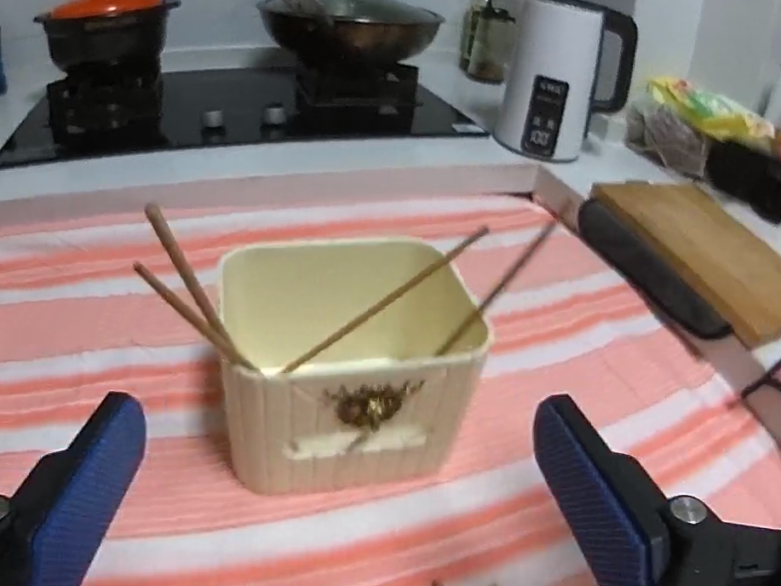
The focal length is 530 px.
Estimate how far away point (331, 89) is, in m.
0.861
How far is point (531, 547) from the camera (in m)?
0.305
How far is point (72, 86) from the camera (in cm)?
74.8
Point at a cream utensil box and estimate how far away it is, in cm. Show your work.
Pixel: (371, 412)
Edges: (222, 371), (485, 357)
Apparent size = √((485 − 222)² + (371 − 357)²) = 263 px
Physical size ≈ 14.9 cm
Depth = focal length × physical size / apparent size = 530 × 14.9 / 263 = 30.0 cm
